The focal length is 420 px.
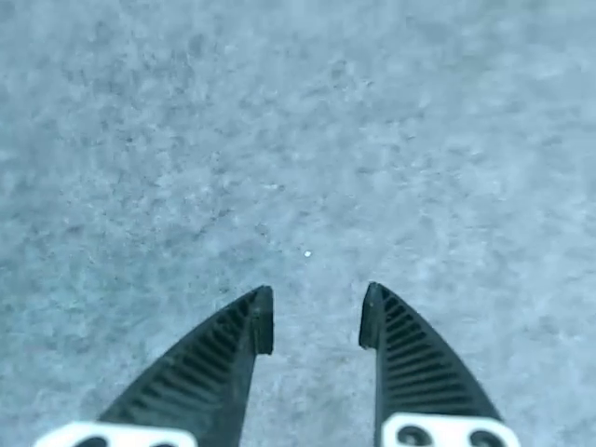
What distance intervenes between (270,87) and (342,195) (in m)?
0.045

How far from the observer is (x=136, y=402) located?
82mm

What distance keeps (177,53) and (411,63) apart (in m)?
0.080

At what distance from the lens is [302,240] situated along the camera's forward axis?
5.92 inches

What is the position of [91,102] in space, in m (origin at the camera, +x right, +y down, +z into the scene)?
(-0.071, -0.040, 0.138)

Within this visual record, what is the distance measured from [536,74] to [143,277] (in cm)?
15.8

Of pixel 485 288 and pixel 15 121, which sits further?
pixel 485 288

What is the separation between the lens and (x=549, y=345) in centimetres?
16.5

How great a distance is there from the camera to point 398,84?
0.148 m

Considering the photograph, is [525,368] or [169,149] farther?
[525,368]

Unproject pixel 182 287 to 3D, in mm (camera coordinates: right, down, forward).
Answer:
(-44, 22, 148)

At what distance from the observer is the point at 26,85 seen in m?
0.135

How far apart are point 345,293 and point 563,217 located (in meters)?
0.089

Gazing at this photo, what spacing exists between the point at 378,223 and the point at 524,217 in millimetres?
56

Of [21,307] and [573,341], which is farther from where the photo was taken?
[573,341]

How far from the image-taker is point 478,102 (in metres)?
0.153

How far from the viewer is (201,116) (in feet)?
0.466

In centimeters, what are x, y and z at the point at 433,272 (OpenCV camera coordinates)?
(4.7, 1.8, 15.7)

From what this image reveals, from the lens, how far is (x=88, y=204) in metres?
0.141

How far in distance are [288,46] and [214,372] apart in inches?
4.18

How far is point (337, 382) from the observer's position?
0.157 m
